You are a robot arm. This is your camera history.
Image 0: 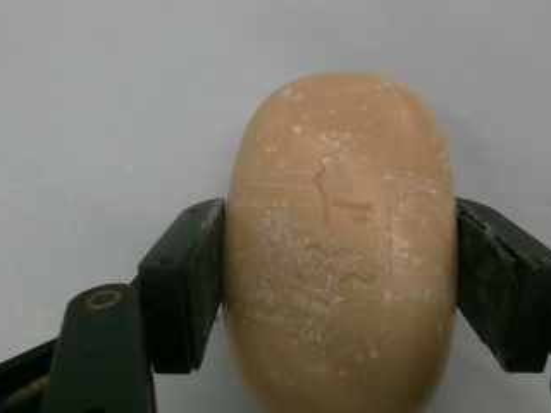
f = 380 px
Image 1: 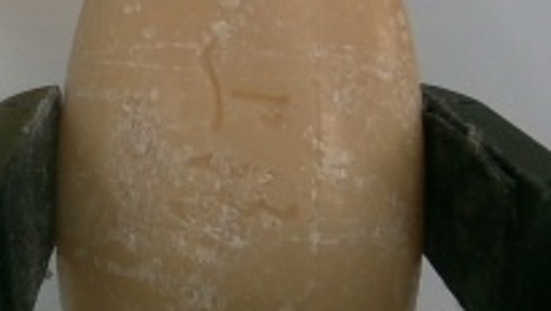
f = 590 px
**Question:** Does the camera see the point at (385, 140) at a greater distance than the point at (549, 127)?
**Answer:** no

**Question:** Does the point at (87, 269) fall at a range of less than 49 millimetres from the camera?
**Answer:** no

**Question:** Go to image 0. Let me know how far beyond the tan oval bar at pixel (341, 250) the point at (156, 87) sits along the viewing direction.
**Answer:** 60 millimetres

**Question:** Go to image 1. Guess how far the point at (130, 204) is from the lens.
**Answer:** 78 millimetres

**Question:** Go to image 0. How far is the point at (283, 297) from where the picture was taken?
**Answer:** 76 millimetres

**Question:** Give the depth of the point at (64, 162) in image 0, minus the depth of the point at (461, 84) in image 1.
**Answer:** -73 millimetres

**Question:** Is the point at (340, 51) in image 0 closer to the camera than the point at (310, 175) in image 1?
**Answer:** no

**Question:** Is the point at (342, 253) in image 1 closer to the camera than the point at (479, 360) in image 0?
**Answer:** yes

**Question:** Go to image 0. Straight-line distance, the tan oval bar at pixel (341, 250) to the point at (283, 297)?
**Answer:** 15 millimetres

